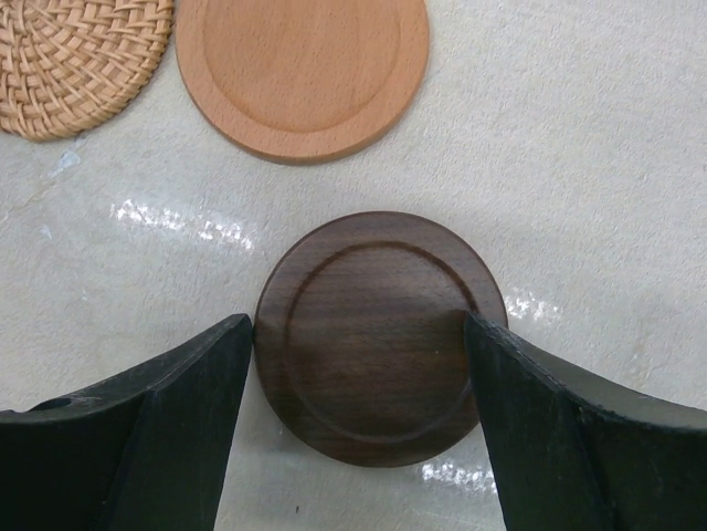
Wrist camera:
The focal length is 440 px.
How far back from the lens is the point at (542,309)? 16.0cm
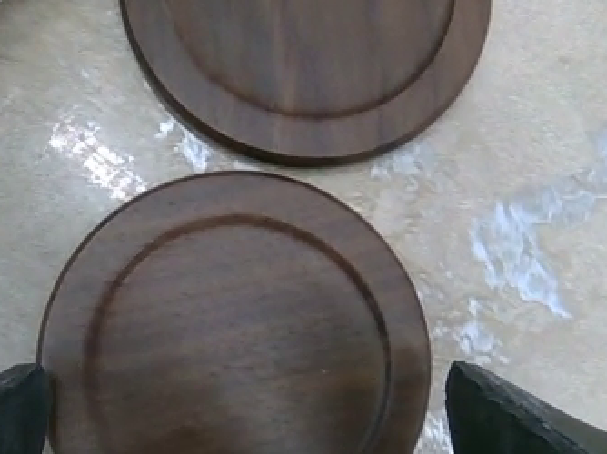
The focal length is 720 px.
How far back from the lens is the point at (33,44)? 16.9cm
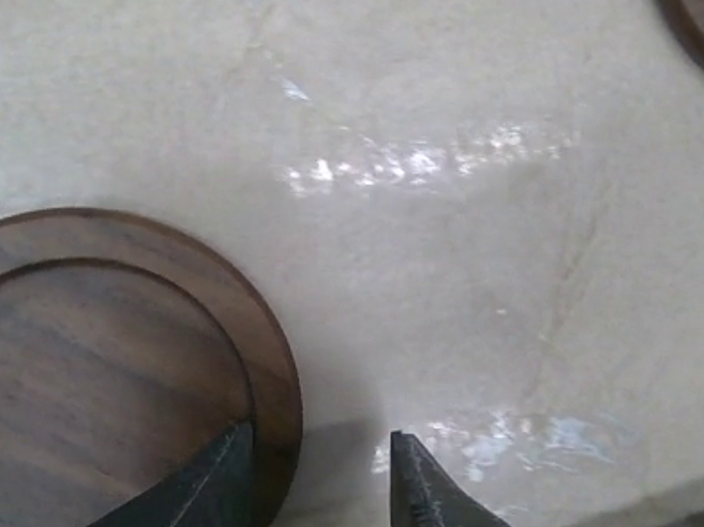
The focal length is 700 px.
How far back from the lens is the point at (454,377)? 16.4cm
